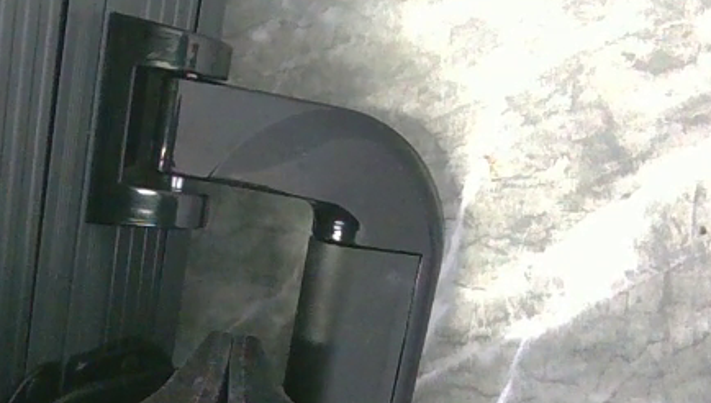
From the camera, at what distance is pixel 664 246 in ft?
0.469

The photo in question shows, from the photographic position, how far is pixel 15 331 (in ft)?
0.360

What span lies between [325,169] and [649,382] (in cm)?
7.5

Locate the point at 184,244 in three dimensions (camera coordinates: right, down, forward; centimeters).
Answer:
(-3.9, 1.0, 15.7)

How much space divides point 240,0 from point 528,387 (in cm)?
10.8

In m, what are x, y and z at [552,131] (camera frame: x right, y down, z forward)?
(0.038, -0.013, 0.149)

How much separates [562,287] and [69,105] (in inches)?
3.95

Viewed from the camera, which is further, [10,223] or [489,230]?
[489,230]

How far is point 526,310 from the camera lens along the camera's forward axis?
15.0 centimetres

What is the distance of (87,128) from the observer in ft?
0.390

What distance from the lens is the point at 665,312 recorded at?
0.143 metres

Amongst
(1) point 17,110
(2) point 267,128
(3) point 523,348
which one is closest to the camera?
(1) point 17,110

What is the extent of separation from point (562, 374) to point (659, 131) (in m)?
0.050

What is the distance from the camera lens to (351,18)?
16.1 cm

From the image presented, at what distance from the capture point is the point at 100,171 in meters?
0.121

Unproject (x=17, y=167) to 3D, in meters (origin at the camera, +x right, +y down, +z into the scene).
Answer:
(-0.052, -0.005, 0.105)

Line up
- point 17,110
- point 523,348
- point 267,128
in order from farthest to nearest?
point 523,348, point 267,128, point 17,110

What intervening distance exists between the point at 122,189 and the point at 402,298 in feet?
0.190

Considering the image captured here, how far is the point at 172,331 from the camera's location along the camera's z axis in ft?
0.513

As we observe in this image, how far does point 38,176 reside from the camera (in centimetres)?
10.9

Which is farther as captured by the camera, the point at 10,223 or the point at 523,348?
the point at 523,348

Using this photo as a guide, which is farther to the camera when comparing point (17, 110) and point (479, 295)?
point (479, 295)

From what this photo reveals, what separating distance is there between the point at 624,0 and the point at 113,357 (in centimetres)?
11.9
